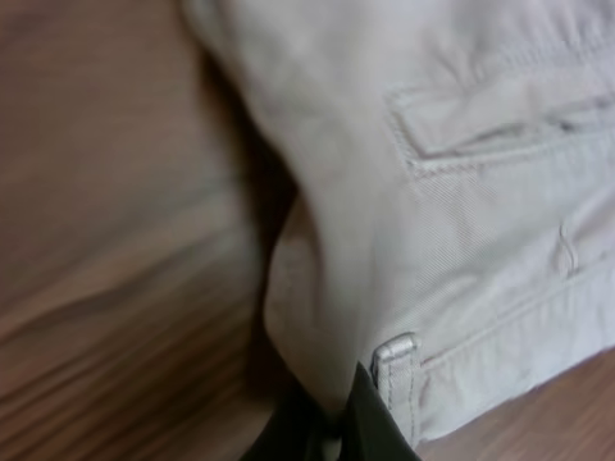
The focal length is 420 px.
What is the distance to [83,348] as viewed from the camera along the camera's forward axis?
4.94 inches

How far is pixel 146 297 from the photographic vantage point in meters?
0.130

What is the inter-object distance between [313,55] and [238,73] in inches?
1.06

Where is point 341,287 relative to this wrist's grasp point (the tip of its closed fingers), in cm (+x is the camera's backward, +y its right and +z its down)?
(-4.0, 0.6, -1.6)

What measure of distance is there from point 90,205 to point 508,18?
170 millimetres

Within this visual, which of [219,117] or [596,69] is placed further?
[596,69]

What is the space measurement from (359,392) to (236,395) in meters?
0.067

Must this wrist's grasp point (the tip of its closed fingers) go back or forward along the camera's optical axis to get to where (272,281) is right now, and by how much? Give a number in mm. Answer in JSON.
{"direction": "forward", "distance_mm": 38}

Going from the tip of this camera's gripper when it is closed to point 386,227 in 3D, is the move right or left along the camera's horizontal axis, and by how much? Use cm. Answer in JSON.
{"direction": "right", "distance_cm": 2.1}

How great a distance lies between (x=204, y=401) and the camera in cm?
12.8

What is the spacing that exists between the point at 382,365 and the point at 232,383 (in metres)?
0.047

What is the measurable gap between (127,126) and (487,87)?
0.130 metres

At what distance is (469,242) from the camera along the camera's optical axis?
5.60 inches

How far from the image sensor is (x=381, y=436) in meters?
0.060

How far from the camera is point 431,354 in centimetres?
13.6

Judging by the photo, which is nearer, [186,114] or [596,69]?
[186,114]

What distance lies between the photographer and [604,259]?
150 mm

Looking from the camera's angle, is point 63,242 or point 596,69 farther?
point 596,69

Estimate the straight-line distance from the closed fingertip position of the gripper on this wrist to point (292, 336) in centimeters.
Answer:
3.7

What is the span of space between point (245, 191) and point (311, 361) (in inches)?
2.30

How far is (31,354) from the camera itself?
12.4 cm

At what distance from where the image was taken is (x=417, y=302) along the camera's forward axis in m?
0.137

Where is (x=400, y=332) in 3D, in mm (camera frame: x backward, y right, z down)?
(-135, 31, 33)

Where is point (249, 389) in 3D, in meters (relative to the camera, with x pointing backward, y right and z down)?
(-0.130, -0.018, 0.049)

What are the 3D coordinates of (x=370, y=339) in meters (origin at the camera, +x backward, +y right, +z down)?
(-0.133, 0.021, 0.035)
